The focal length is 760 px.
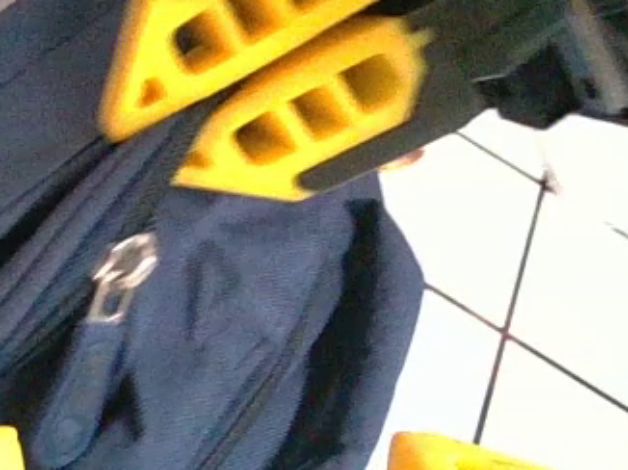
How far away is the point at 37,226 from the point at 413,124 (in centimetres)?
7.7

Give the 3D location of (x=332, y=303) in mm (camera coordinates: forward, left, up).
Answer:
(228, -5, -20)

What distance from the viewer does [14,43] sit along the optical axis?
0.537 feet

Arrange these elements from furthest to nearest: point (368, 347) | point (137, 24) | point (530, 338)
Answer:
1. point (530, 338)
2. point (368, 347)
3. point (137, 24)

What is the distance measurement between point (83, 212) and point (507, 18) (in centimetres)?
8.7

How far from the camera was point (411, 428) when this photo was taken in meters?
0.311

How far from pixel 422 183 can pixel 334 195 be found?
0.546ft

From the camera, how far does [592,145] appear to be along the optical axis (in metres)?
0.451

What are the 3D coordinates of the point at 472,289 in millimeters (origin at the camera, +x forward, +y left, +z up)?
(361, -70, -24)

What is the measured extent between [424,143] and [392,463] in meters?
0.077

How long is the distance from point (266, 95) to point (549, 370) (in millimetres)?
251

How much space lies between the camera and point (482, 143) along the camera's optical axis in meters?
0.415

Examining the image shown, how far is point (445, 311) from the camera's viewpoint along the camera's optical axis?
34.9 cm

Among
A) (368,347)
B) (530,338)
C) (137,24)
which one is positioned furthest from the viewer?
(530,338)

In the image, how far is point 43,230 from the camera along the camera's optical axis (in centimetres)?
14.0

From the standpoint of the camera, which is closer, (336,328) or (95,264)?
(95,264)

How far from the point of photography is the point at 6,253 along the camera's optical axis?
0.468ft

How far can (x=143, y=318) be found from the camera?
164mm

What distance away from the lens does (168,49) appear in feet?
0.464

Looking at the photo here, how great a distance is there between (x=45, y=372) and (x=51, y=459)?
1.7 cm

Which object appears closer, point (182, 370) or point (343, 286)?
point (182, 370)

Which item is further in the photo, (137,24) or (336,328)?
(336,328)

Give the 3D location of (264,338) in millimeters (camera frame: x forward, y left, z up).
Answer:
(190, 12, -25)
